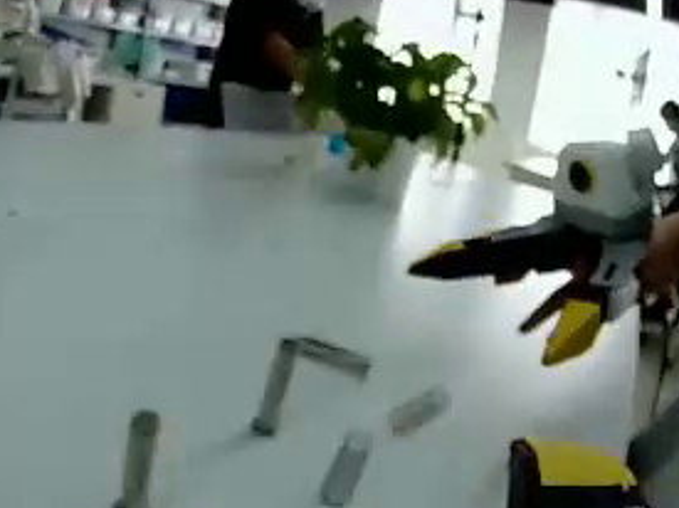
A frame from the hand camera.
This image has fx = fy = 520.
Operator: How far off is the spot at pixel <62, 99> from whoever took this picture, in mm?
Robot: 2476 millimeters
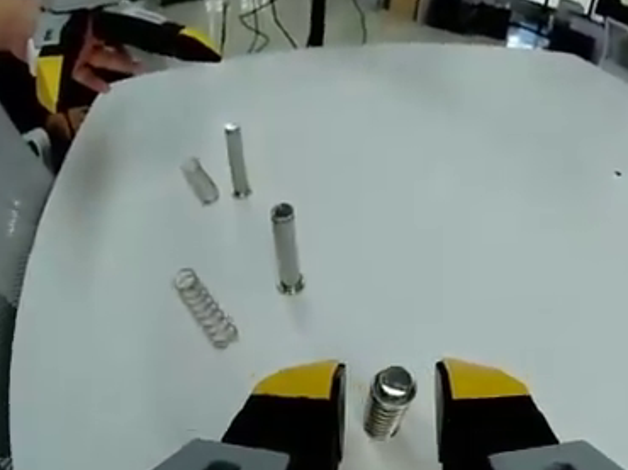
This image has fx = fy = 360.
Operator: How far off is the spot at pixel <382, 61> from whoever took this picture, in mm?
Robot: 542 millimeters
